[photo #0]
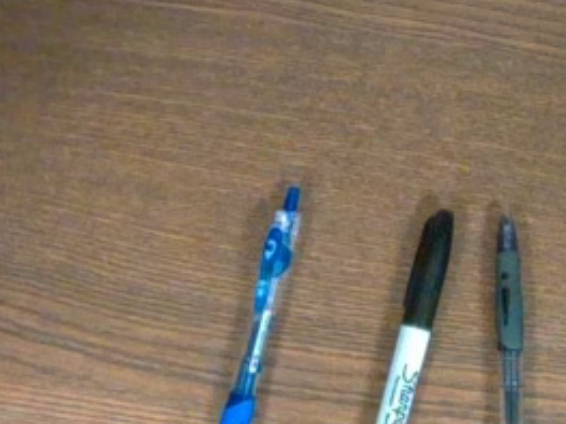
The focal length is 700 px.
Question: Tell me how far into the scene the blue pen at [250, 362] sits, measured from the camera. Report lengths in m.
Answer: Maybe 0.28 meters.

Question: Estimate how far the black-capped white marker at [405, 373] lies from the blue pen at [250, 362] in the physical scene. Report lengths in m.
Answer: ~0.06 meters

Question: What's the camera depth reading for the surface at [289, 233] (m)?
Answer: Around 0.29 meters.

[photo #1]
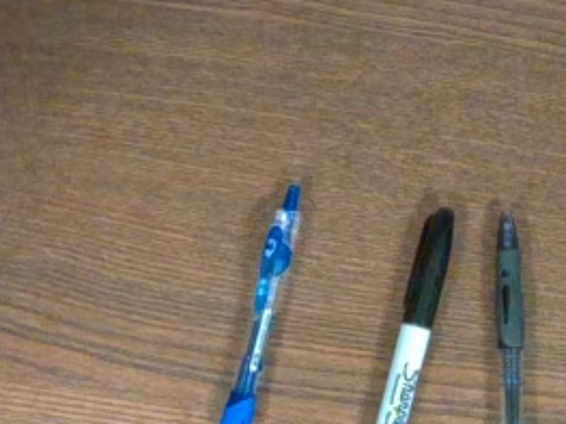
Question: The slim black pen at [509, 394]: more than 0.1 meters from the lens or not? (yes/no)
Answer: Yes

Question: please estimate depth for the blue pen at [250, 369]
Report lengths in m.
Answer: Approximately 0.28 meters.

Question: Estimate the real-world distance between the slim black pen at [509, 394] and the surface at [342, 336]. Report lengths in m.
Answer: ~0.07 meters

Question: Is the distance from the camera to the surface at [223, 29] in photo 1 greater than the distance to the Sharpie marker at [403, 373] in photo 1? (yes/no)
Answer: Yes

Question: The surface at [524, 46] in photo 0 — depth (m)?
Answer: I'd say 0.30 meters.

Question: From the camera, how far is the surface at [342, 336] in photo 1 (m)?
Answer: Roughly 0.29 meters from the viewpoint.

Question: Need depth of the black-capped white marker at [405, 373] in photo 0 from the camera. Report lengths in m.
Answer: Looks like 0.27 meters.

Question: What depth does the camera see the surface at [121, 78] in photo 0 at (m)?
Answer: I'd say 0.33 meters.

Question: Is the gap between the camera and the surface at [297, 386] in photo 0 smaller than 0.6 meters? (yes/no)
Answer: Yes

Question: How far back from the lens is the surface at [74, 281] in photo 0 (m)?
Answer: 0.31 meters, roughly.

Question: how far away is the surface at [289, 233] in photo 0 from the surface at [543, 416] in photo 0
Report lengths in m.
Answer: The distance is about 0.13 meters.

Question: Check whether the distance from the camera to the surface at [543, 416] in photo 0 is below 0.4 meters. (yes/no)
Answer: Yes

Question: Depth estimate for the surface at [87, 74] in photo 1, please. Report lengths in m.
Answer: Its depth is about 0.33 meters.

